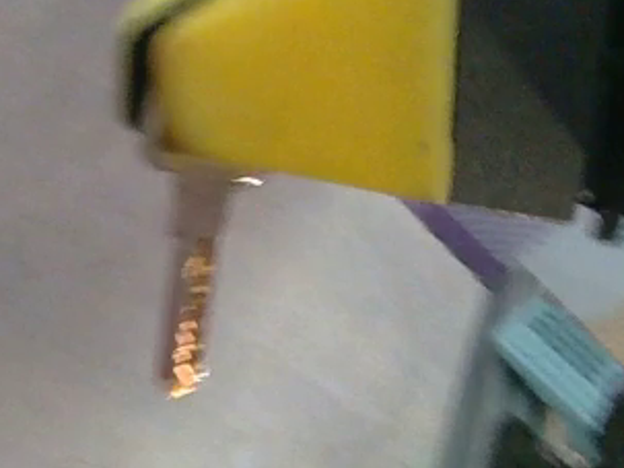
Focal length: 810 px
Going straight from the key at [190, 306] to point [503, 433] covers 45.9 centimeters.
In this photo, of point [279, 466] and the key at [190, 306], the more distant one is point [279, 466].
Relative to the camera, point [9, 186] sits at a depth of 37.3 centimeters.
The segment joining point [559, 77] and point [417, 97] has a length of 2.6 centimeters.
